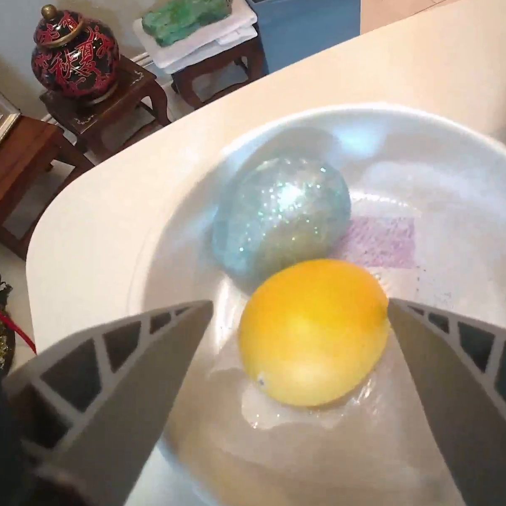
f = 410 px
Width across the smooth yellow-orange plastic egg at column 313, row 331, please. Report lengths in cm. Return JSON. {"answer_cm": 4.5}
Could you tell me how far apart the smooth yellow-orange plastic egg at column 313, row 331 and the glittery teal egg at column 281, row 222 really are in cm? Return JSON. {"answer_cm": 3.8}
Could you figure out which of the smooth yellow-orange plastic egg at column 313, row 331 and the glittery teal egg at column 281, row 222 is farther away? Return JSON. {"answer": "glittery teal egg"}
